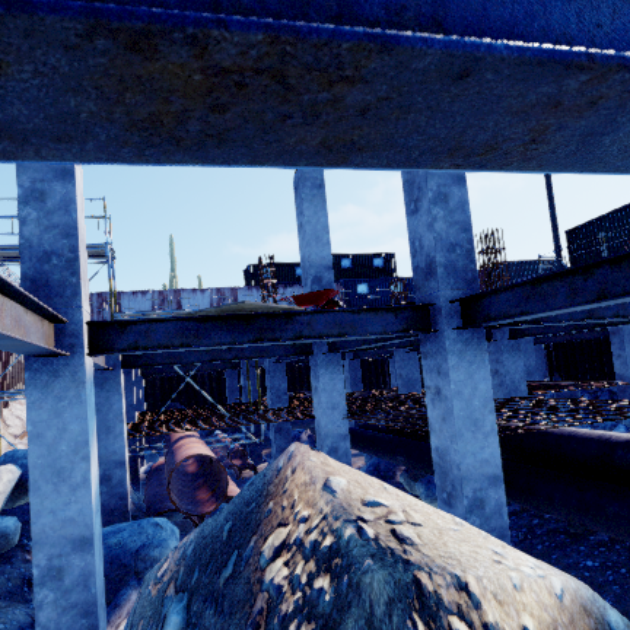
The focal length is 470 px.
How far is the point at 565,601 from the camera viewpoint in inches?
83.3

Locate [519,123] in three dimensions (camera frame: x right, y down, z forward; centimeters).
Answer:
(33, -32, 84)

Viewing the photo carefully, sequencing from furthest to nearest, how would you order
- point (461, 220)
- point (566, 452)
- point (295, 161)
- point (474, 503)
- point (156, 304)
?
1. point (156, 304)
2. point (566, 452)
3. point (461, 220)
4. point (474, 503)
5. point (295, 161)

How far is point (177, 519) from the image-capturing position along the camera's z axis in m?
11.9

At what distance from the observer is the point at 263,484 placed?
113 inches

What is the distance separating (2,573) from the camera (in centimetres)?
653

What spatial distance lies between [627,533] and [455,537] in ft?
17.8

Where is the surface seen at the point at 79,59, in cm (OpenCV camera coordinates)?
(-27, -30, 53)

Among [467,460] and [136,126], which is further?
[467,460]

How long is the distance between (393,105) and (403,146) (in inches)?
5.7

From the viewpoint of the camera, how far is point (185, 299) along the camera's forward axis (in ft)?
104

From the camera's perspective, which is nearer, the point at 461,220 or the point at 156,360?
the point at 461,220

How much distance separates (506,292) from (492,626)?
4219mm

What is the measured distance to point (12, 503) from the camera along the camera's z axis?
9.82 meters

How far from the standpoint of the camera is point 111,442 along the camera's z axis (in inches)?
362

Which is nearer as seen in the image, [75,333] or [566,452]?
[75,333]

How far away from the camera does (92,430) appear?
496 cm

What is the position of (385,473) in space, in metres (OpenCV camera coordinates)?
(2.11, 4.93, 14.55)

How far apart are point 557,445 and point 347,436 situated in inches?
177

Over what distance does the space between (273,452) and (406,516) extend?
13856mm

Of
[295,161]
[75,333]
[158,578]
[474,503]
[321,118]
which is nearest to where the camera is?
[321,118]

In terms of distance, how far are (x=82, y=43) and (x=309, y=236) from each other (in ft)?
35.8

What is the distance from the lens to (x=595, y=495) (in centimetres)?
678
